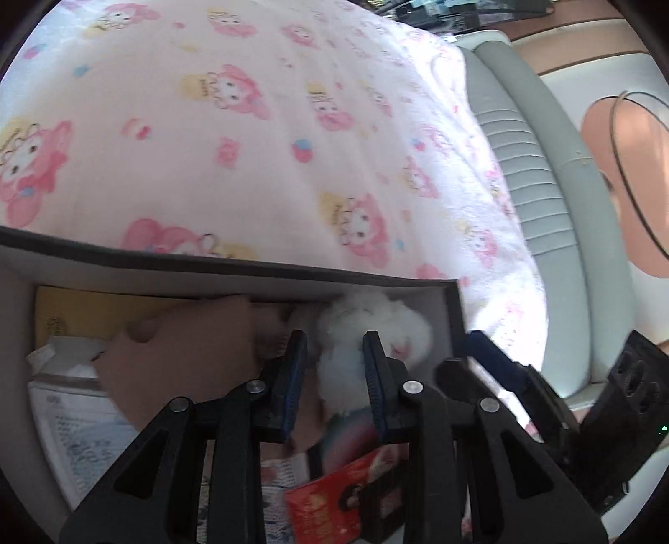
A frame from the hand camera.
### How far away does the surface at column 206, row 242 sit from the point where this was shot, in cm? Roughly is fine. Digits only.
17

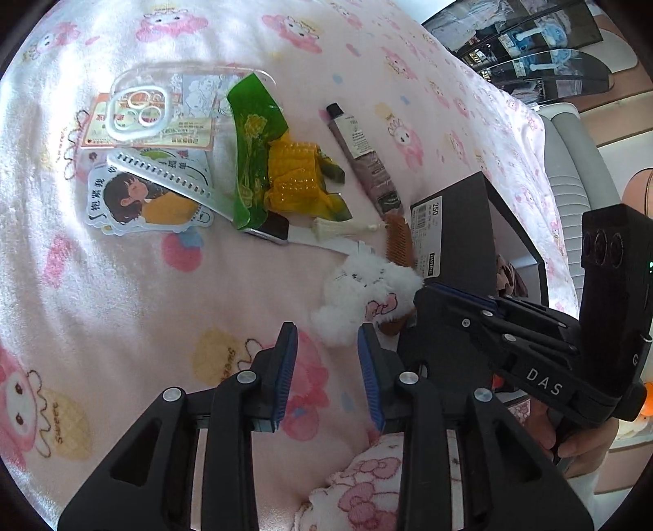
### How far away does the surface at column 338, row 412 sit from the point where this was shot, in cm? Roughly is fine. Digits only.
17

